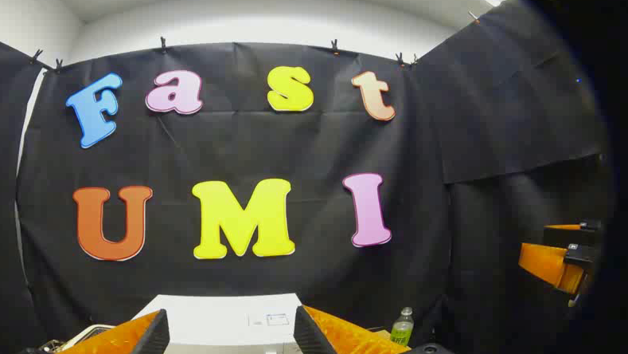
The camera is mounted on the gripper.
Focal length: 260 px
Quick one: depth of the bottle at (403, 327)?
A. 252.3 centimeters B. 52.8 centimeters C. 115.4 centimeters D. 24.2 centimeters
B. 52.8 centimeters
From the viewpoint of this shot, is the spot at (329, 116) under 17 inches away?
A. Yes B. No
B. No
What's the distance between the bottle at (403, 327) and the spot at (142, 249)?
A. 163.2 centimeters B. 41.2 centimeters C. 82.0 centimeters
C. 82.0 centimeters
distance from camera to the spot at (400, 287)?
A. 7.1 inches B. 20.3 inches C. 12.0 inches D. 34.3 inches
D. 34.3 inches
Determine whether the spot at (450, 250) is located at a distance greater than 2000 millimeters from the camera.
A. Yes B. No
B. No
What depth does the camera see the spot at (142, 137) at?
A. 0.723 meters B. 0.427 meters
A. 0.723 meters
